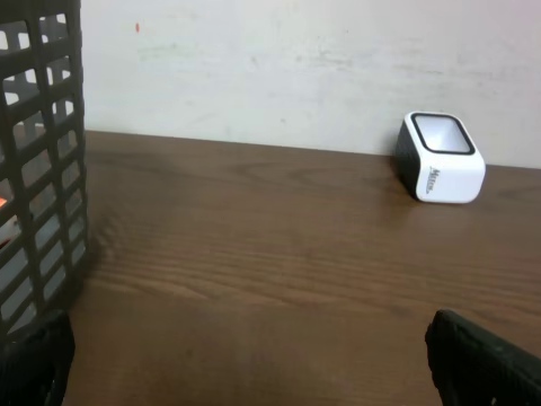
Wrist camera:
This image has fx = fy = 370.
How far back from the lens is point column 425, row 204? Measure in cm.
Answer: around 49.9 centimetres
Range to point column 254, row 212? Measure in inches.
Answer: around 17.5 inches
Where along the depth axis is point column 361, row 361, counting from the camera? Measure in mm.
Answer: around 284 millimetres
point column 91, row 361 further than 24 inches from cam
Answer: no
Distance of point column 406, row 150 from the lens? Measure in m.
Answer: around 0.531 metres
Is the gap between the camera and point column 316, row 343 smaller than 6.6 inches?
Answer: no
